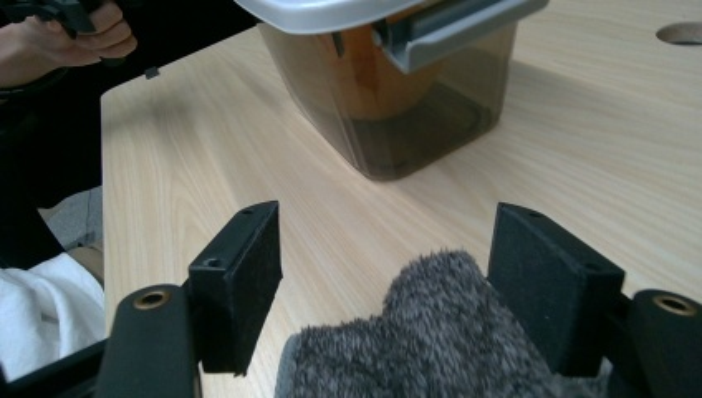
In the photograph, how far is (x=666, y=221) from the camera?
0.637ft

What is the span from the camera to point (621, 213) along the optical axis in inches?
8.04

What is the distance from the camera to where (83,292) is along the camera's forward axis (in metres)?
0.357

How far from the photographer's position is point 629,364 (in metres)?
0.053

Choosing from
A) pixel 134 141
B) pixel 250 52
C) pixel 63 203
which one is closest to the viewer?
pixel 134 141

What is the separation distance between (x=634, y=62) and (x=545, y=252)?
0.337m

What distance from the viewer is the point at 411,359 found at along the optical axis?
151 millimetres

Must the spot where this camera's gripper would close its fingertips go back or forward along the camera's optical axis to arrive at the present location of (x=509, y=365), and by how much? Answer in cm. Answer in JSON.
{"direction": "forward", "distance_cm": 2.8}

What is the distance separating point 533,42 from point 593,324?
387 millimetres

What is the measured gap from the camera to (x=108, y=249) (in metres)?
0.289

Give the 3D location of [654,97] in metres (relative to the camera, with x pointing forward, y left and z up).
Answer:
(0.268, -0.228, 0.076)

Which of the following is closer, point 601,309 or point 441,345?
point 601,309

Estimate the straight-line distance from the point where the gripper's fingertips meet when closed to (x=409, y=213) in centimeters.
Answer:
13.3

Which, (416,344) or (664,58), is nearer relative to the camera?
(416,344)

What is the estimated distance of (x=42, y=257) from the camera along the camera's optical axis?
514 mm

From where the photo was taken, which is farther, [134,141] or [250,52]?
[250,52]

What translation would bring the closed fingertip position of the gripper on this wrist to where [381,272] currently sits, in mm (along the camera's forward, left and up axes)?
(101, -9, -37)

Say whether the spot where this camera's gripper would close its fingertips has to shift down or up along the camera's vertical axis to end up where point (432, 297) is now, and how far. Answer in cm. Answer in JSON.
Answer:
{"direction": "down", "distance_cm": 3.8}

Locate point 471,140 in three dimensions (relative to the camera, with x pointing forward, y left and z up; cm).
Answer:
(27.4, -9.2, 4.5)

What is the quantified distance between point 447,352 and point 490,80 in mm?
186

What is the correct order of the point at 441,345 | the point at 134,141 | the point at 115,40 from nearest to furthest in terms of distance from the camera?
the point at 441,345 → the point at 115,40 → the point at 134,141

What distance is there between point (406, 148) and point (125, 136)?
36.9cm

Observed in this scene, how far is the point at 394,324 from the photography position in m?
0.164

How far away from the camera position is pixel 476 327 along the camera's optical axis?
151 mm

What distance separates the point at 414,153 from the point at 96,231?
1660 millimetres

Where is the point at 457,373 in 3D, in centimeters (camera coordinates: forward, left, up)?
(14.2, -4.2, -6.9)

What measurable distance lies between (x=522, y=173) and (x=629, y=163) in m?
0.064
